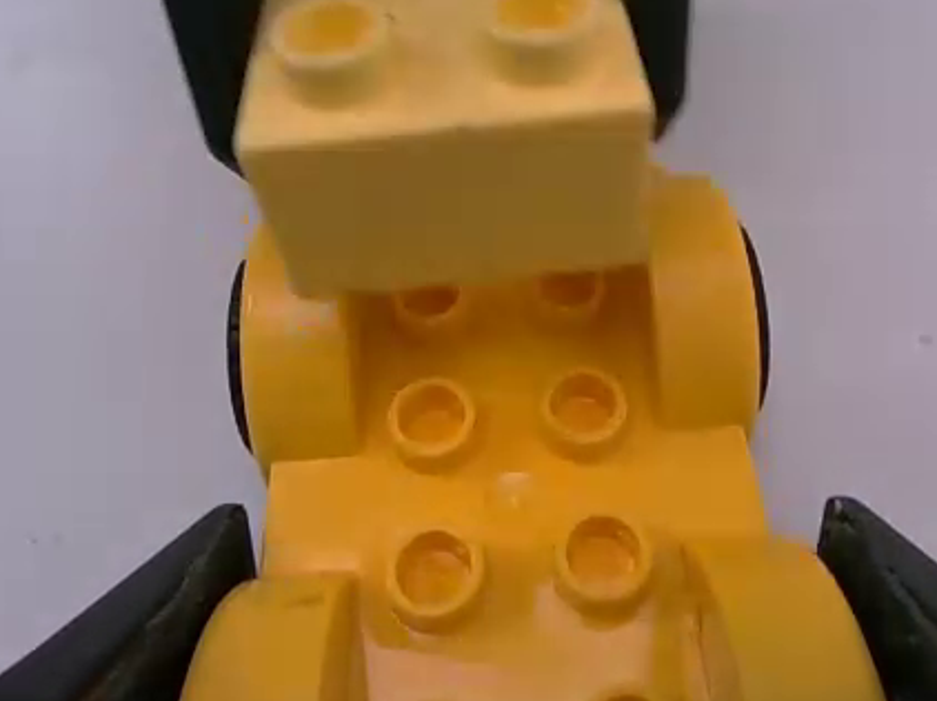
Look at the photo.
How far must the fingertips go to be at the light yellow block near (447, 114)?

52 millimetres

